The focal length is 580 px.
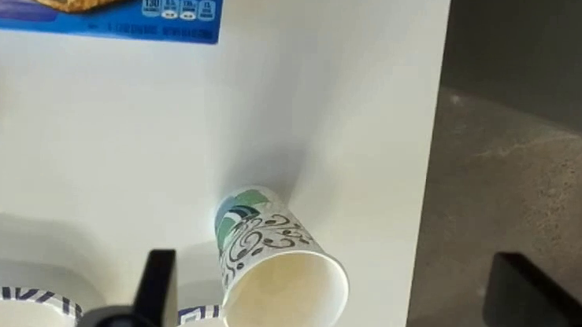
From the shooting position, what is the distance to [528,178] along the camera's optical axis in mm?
1590

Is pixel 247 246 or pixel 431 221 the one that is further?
pixel 431 221

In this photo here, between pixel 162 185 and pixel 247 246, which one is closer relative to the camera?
pixel 247 246

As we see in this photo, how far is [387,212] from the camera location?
518mm

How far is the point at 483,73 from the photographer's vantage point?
0.75 m

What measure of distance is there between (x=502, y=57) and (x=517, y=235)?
3.525 ft

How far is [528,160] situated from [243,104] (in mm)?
1298

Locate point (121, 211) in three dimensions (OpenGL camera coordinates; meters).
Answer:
(-0.133, -0.037, -0.442)

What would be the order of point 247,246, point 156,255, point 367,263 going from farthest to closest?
point 367,263 > point 247,246 > point 156,255

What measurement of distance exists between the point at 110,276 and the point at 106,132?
0.13 m

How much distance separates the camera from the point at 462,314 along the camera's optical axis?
177.2 centimetres

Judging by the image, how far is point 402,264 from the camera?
552 millimetres

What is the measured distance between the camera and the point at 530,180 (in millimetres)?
1599

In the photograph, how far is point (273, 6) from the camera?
0.41 meters

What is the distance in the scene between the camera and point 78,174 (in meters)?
0.42

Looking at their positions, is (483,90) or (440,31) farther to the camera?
(483,90)

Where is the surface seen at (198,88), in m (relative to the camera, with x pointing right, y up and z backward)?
(-0.067, 0.054, -0.417)

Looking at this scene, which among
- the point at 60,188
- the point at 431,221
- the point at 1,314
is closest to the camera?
the point at 60,188

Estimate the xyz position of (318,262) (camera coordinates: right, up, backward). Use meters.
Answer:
(0.019, -0.071, -0.408)

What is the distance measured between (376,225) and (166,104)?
21.9 cm

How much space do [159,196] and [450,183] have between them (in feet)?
3.92

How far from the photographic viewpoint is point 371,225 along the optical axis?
1.708ft

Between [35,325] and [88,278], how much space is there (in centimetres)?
6.7
